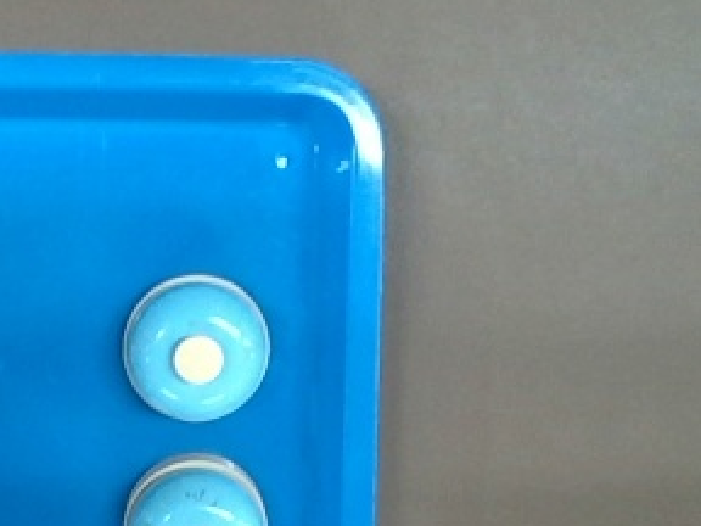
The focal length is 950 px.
Operator: If the robot kept only the right half of the image, would the part of the tray near 10,196 still be visible?
Robot: no
Operator: To centre the glossy blue dome-shaped bell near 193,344, which direction would be counterproductive to pan, right or left?
Robot: right
